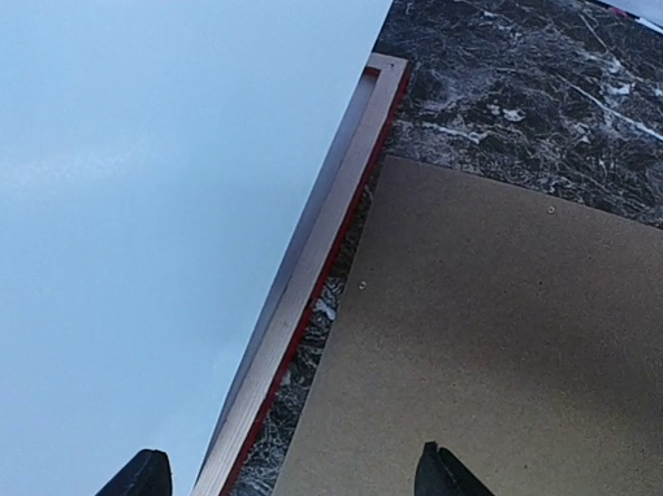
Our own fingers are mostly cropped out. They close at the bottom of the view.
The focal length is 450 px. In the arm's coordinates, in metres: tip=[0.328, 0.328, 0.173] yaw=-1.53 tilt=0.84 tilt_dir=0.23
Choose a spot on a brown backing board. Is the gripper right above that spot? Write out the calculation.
Brown backing board: pixel (532, 331)
Going straight down, the gripper lands at: (349, 438)
Gap right in the picture ≈ 0.111 m
Gap up in the picture ≈ 0.054 m
Picture right, in the arm's axes = (cos(yaw), sin(yaw)) = (cos(-1.53), sin(-1.53)) = (0.041, -0.999)
Picture up, in the arm's axes = (-sin(yaw), cos(yaw)) = (0.999, 0.041)
Move = gap right × picture right + gap up × picture up = 0.111 × (0.041, -0.999) + 0.054 × (0.999, 0.041) = (0.058, -0.109) m
Target = tip + move = (0.328, 0.328) + (0.058, -0.109) = (0.386, 0.219) m
Distance to move = √(0.058² + (-0.109)²) = 0.123 m
Lined up (within 0.02 m)? 0.123 ≥ 0.02, so no
